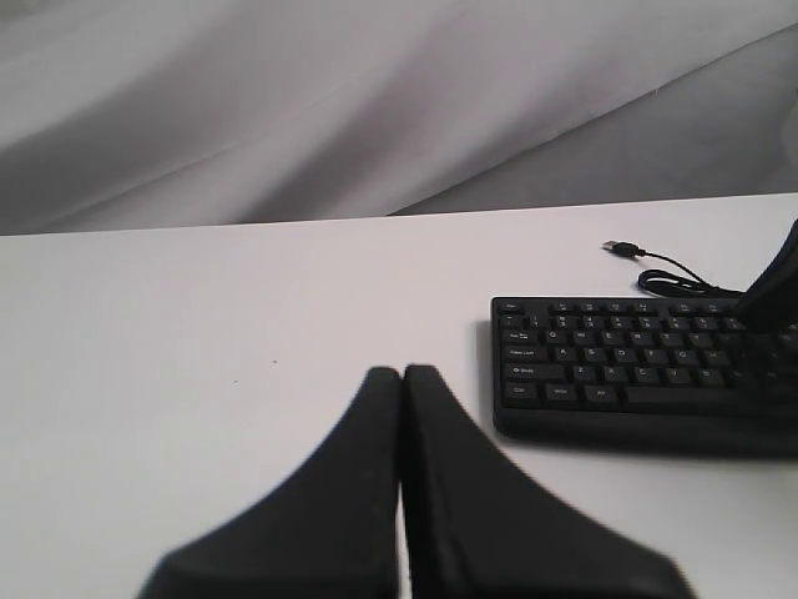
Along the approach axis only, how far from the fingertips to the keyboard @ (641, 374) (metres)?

Roughly 0.228 metres.

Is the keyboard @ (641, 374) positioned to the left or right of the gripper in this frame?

Right, I think.

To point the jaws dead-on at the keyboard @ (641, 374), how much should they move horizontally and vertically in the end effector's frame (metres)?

It's 0.147 metres right and 0.118 metres down.

